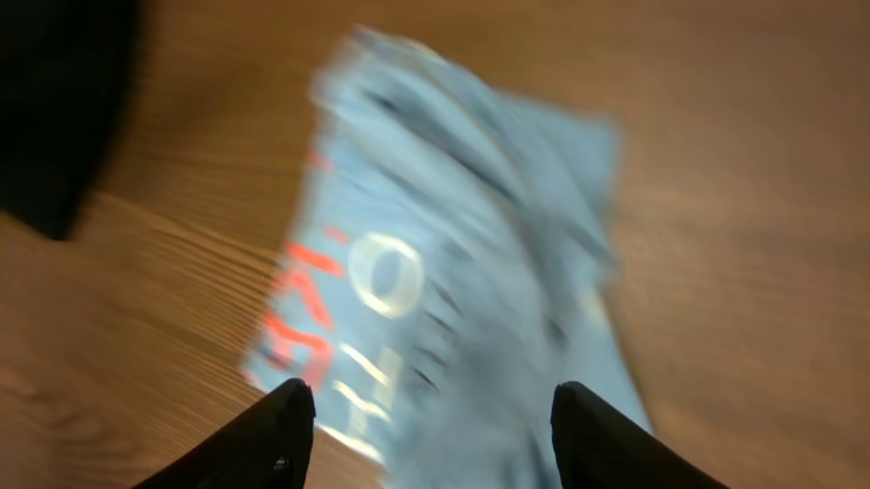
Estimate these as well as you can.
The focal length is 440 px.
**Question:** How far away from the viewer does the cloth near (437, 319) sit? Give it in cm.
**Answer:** 21.8

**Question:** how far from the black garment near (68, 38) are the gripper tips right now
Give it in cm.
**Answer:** 42.4

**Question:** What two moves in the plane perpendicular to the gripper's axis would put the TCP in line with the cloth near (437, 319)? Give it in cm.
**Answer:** 0.2 to the right and 5.4 down

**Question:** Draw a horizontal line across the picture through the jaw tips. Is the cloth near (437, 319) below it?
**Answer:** no

